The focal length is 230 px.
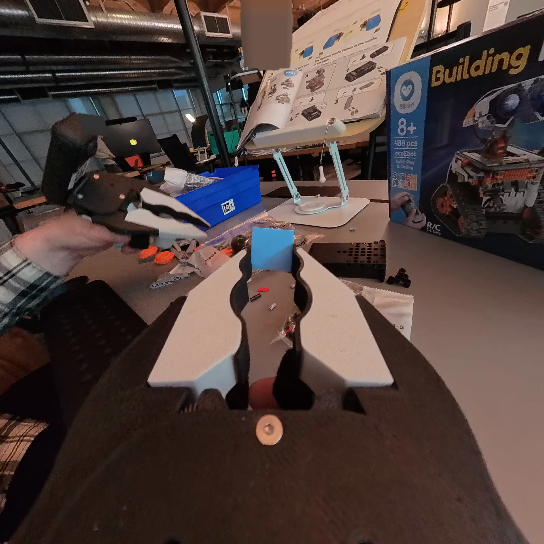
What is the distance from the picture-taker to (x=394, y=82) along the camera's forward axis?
0.31 m

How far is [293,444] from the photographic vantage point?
4.7cm

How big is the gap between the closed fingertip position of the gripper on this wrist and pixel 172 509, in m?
0.13

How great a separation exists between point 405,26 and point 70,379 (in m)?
0.64

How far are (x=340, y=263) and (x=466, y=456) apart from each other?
0.866 feet

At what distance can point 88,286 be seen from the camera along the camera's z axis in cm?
40.8

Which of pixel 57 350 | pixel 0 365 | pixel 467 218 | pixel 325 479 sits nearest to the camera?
pixel 325 479

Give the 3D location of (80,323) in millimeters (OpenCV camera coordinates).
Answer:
(-262, 71, 312)

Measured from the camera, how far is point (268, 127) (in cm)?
48.1

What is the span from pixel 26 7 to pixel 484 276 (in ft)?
17.73

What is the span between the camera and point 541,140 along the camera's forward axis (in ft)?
0.69

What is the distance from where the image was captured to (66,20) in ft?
10.14

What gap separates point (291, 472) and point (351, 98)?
0.48 m

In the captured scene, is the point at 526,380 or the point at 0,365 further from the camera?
the point at 0,365

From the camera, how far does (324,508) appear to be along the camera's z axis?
39 mm

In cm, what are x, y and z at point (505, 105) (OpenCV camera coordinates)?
(22.5, -16.0, 22.0)

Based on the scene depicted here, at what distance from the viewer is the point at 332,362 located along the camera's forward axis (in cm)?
6.8

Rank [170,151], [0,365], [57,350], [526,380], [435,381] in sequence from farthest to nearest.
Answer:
[170,151] → [0,365] → [57,350] → [526,380] → [435,381]

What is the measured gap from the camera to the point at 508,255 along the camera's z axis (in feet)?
0.90

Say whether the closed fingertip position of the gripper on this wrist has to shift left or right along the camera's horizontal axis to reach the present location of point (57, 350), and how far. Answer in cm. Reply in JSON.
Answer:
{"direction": "left", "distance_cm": 26.0}

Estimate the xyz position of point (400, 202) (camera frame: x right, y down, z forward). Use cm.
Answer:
(21.8, -11.8, 38.9)

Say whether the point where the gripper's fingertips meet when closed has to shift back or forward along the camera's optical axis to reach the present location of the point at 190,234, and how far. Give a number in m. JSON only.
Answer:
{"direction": "forward", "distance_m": 0.168}

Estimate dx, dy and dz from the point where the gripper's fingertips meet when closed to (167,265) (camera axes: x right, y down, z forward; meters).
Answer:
(-0.210, 0.002, 0.308)

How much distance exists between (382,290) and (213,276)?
231 millimetres

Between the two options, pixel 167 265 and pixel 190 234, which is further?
pixel 167 265

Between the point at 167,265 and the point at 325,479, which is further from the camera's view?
the point at 167,265

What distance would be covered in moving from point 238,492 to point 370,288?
0.877ft
